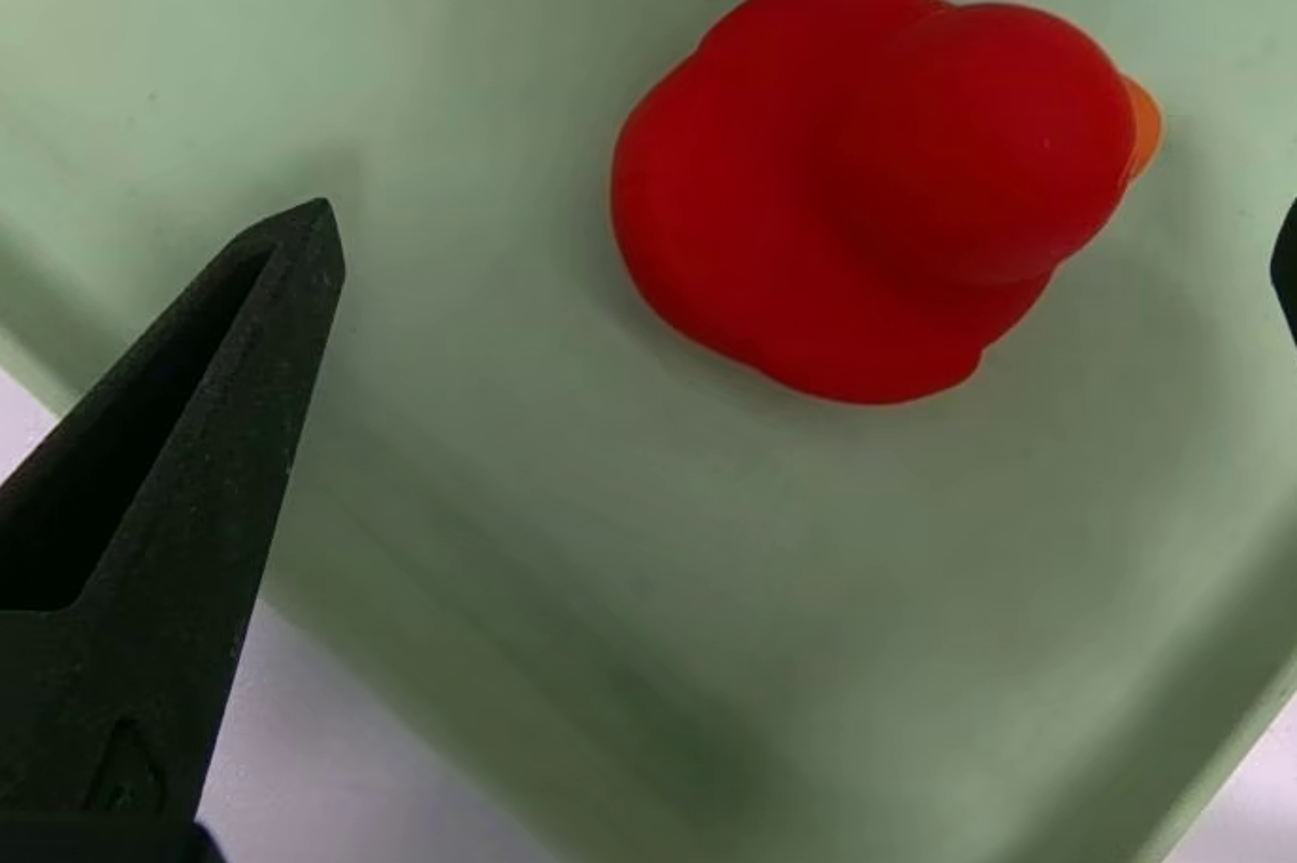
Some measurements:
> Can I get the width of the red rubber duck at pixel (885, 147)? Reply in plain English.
A grasp on the red rubber duck at pixel (885, 147) requires a jaw opening of about 4.4 cm.
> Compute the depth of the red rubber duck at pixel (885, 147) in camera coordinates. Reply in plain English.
The distance from the camera to the red rubber duck at pixel (885, 147) is 11.5 cm.
